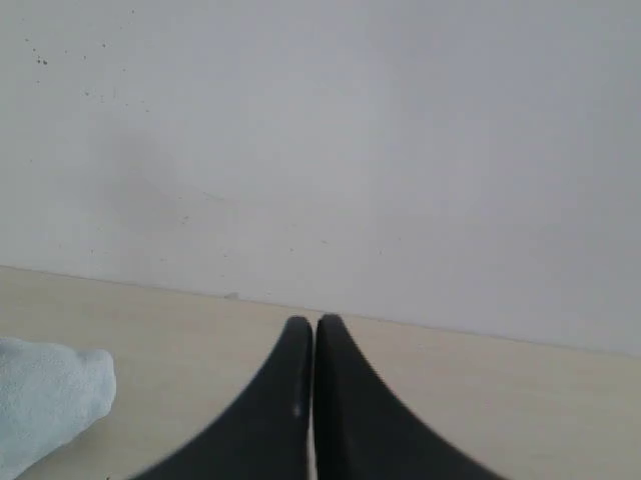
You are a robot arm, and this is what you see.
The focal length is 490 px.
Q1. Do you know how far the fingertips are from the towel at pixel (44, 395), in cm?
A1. 33.7 centimeters

